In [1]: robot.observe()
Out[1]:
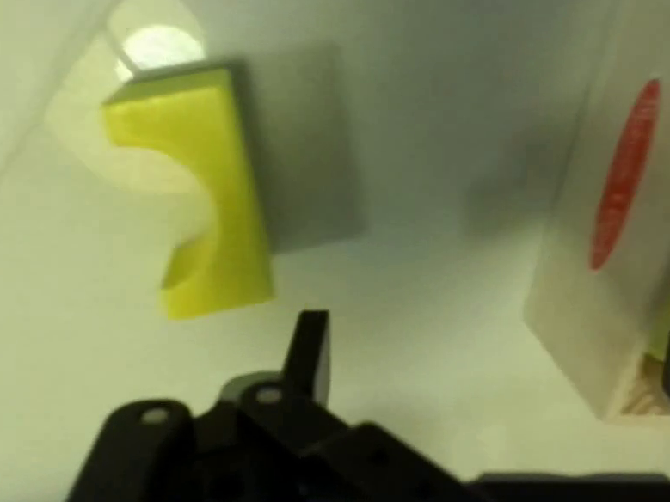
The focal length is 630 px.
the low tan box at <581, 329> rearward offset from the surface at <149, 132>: 0.034 meters
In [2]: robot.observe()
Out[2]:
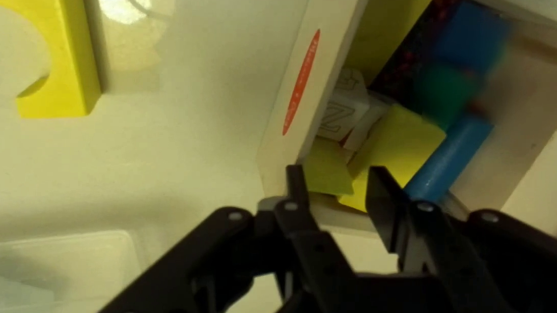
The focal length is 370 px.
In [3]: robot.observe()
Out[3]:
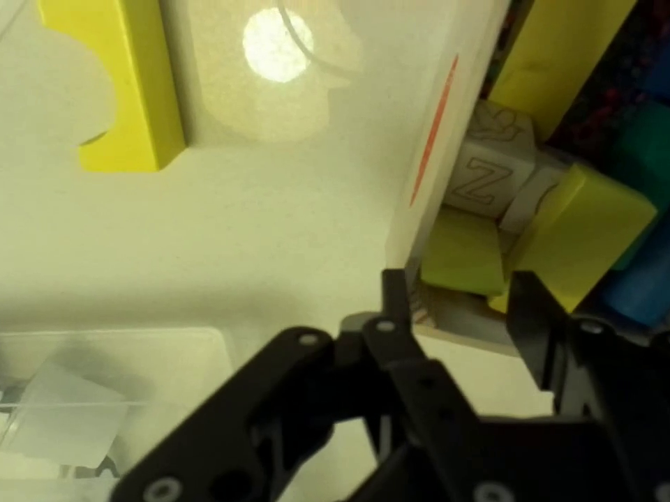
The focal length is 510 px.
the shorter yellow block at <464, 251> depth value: 0.178 meters
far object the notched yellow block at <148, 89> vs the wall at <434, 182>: the notched yellow block
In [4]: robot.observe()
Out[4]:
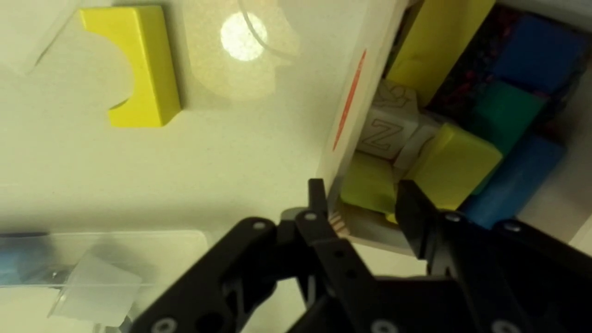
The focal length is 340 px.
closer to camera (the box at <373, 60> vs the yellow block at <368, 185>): the box
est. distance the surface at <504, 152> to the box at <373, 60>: 0.095 meters
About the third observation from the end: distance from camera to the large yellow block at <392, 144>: 0.187 meters
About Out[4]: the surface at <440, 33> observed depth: 0.166 meters
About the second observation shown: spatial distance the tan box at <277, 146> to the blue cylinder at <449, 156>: 0.097 meters
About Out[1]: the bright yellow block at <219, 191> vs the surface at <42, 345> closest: the bright yellow block at <219, 191>
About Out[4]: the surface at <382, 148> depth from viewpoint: 0.180 meters
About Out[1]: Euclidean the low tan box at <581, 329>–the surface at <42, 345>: 0.172 meters
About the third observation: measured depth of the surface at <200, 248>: 0.245 meters
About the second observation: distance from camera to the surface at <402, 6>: 0.179 meters
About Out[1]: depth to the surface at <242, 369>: 0.223 meters
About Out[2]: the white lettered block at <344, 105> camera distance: 0.183 meters
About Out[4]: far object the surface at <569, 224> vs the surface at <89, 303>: the surface at <89, 303>
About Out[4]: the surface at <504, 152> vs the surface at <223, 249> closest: the surface at <223, 249>
